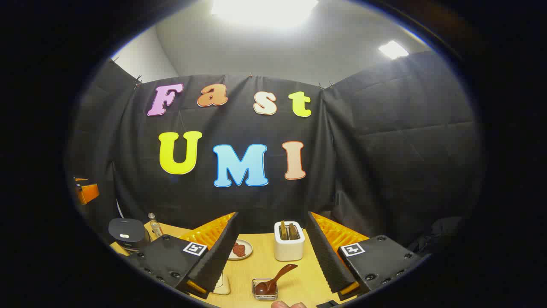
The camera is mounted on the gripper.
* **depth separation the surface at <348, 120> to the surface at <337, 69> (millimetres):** 387
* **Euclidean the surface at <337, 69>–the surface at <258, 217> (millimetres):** 2025
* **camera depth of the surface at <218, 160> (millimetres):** 835
